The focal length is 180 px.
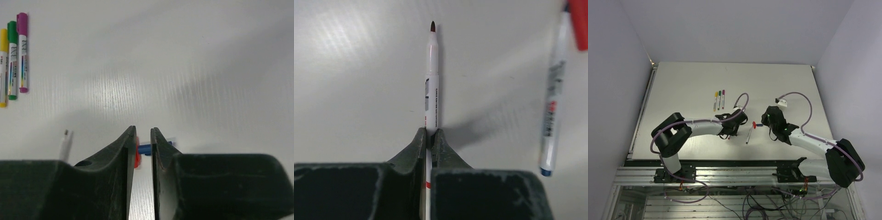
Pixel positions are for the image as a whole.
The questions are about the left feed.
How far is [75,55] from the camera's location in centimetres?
27.0

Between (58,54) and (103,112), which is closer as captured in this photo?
(103,112)

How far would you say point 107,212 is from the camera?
65mm

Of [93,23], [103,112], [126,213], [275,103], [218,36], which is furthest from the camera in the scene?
[93,23]

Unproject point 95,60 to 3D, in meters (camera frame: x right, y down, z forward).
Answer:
(-0.079, -0.069, 0.257)

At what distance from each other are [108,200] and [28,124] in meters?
0.292

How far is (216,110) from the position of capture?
0.650 ft

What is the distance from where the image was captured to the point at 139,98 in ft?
0.753

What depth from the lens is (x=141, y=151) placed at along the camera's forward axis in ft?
0.702

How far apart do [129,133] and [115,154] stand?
3.7 cm

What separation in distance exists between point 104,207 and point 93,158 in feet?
0.088

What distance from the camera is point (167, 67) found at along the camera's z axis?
221 mm

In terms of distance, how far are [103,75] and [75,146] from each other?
10.9 centimetres

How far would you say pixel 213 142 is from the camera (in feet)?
0.643

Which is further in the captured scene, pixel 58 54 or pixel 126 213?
pixel 58 54

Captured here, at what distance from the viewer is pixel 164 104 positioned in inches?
8.58

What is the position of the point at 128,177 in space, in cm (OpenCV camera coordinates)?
(-1.3, 4.0, 10.5)

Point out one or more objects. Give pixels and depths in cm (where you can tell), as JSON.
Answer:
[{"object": "red cap", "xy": [136, 155]}, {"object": "blue cap", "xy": [145, 148], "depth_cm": 21.2}]
